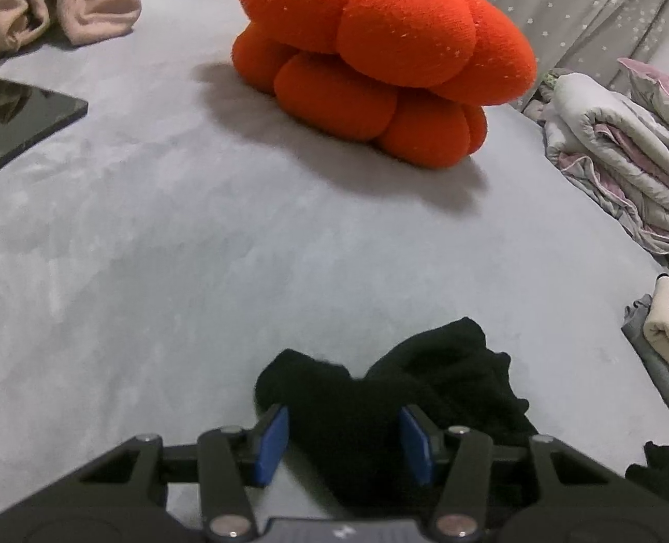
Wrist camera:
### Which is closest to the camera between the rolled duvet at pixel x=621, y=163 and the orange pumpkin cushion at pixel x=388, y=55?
the orange pumpkin cushion

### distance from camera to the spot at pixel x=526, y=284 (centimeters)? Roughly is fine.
about 38 cm

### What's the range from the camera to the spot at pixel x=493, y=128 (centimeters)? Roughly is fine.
about 80 cm

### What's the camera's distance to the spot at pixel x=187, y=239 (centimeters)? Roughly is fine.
about 24 cm

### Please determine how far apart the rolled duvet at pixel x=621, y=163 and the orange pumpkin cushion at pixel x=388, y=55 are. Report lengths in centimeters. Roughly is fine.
about 82 cm

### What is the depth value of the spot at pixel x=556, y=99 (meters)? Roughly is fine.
about 1.01 m

